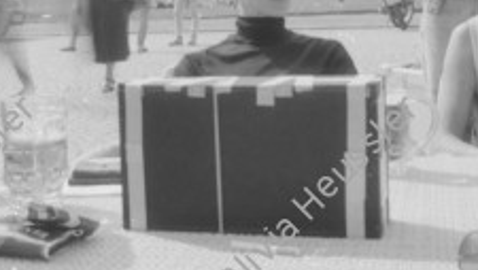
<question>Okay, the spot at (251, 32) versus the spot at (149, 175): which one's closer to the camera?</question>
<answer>spot at (149, 175)</answer>
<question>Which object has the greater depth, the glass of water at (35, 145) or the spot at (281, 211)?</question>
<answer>glass of water at (35, 145)</answer>
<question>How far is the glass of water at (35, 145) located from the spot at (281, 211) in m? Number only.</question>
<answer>0.39</answer>
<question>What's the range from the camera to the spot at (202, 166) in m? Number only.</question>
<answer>1.34</answer>
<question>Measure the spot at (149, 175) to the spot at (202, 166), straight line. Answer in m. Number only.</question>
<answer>0.06</answer>
